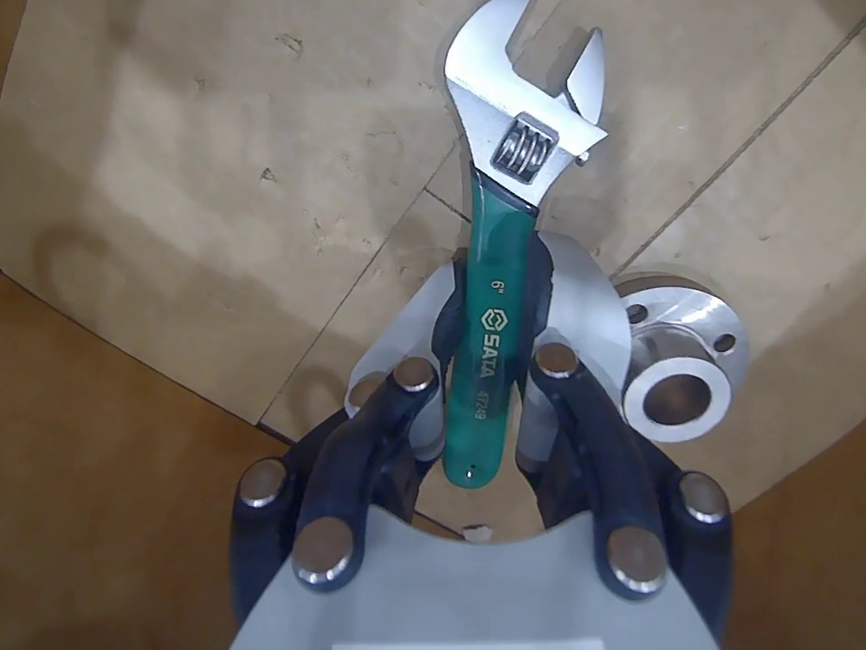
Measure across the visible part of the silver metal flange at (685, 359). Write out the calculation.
Physical size: about 4.5 cm
Edges: (680, 277), (690, 438)
Size in the image = sqrt((690 - 680)^2 + (438 - 277)^2) = 161 px
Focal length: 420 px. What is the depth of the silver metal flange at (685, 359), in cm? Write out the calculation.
Distance from the camera = focal length * physical size / size in the image = 420 * 4.5 / 161 = 11.7 cm
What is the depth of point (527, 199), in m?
0.102
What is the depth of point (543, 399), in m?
0.084
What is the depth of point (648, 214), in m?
0.113
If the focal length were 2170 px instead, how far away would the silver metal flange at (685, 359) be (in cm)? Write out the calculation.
Distance from the camera = focal length * physical size / size in the image = 2170 * 4.5 / 161 = 60.7 cm
